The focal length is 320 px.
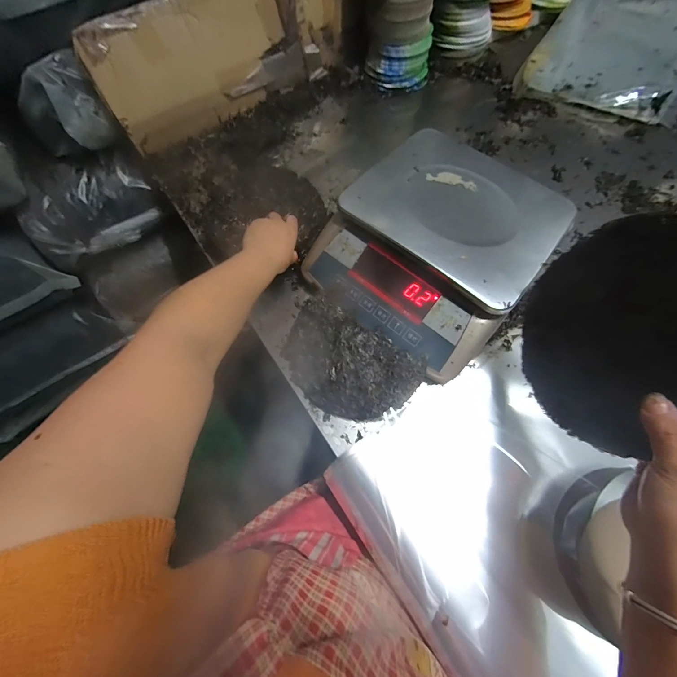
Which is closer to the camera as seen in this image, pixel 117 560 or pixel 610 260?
pixel 117 560

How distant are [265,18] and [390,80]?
0.959ft

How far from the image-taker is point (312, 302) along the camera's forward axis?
0.487 m

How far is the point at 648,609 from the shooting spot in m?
0.226

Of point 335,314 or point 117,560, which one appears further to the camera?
point 335,314

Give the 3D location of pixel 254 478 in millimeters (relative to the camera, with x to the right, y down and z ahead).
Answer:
(-270, 449, 1010)

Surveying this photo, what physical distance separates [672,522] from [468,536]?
0.283m

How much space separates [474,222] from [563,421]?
0.927 feet

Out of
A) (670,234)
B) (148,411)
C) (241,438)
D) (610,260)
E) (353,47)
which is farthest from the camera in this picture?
(241,438)

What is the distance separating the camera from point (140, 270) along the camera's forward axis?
0.868m

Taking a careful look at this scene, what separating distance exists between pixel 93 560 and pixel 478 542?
470 millimetres

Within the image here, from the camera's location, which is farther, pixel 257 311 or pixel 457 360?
pixel 257 311

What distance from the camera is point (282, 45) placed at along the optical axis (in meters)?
0.675

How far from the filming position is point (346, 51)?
0.732m

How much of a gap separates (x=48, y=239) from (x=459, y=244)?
885 mm

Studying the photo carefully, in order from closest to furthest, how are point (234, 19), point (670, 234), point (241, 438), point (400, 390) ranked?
point (670, 234) → point (400, 390) → point (234, 19) → point (241, 438)

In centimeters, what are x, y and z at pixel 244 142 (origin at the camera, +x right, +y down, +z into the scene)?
(-20.5, -43.0, 69.0)

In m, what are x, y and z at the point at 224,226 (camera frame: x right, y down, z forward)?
(-0.199, -0.195, 0.550)

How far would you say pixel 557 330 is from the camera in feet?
1.137

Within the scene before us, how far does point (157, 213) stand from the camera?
797 mm

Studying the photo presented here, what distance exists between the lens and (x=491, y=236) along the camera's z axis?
440mm

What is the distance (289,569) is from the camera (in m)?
0.247

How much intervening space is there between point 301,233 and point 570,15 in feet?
2.621
